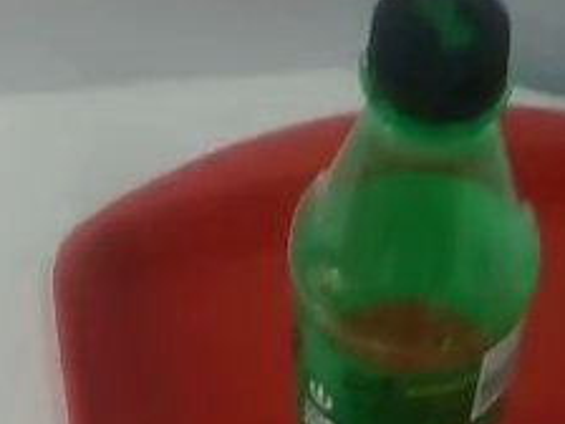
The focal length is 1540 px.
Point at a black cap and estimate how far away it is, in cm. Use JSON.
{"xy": [437, 31], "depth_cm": 30.0}
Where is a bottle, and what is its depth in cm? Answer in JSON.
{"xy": [414, 251], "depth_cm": 34.5}
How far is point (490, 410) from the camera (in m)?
0.404
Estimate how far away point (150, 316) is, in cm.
54.9
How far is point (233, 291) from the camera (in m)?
0.559
